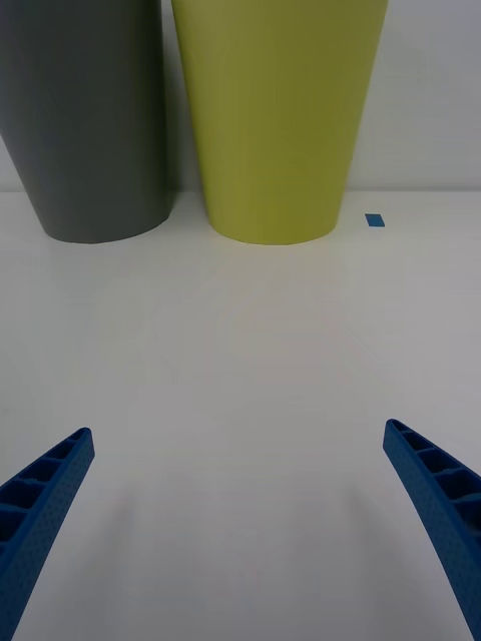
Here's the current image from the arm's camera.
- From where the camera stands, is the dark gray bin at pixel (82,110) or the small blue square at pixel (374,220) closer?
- the dark gray bin
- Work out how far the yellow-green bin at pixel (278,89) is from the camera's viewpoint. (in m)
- approximately 0.318 m
